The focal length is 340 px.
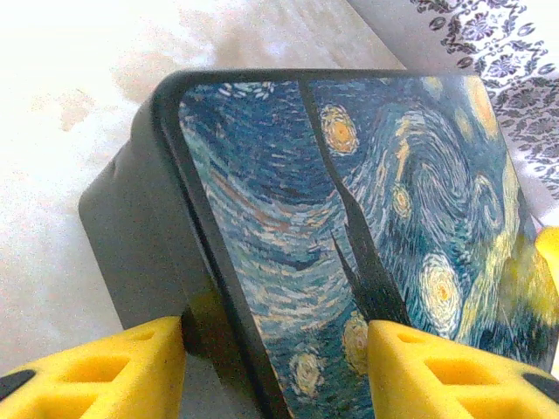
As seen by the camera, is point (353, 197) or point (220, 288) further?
point (353, 197)

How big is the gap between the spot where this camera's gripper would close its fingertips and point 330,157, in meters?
0.054

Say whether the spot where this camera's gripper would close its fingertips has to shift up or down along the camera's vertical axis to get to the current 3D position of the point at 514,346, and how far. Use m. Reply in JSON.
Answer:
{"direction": "down", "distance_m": 0.033}

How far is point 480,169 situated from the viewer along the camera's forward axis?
0.187 meters

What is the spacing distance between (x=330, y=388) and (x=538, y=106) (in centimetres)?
46.7

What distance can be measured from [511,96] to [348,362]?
0.435m

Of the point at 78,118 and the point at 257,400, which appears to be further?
the point at 78,118

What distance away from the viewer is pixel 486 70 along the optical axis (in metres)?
0.371

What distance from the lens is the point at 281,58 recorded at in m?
0.234

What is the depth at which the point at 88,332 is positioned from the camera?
0.126 m

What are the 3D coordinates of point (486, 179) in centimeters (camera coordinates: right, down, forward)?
(11.8, -1.7, 19.0)

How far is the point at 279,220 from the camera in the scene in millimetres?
86

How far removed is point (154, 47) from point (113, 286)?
120 millimetres

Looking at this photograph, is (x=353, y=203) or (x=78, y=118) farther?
(x=78, y=118)

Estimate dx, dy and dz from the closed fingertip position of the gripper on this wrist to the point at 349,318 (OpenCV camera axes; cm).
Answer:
(1.8, -0.5, 0.0)

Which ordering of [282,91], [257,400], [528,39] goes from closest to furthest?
[257,400] < [282,91] < [528,39]

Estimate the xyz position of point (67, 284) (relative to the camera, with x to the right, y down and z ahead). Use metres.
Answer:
(-0.077, 0.027, 0.125)

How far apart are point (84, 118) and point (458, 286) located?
0.170 meters

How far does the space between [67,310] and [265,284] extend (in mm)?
88

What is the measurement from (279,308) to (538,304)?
20.1 centimetres

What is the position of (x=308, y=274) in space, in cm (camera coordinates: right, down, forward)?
(0.8, 1.7, 8.8)

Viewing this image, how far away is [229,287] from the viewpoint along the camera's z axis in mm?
73

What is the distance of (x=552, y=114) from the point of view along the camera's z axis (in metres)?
0.408

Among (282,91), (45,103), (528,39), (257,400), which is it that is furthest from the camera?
(528,39)

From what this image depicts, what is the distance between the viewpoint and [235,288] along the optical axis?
0.074 meters

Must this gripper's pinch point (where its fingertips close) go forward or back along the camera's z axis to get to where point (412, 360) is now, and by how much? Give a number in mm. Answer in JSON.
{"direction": "back", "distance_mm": 25}

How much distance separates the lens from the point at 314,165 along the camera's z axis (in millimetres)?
99
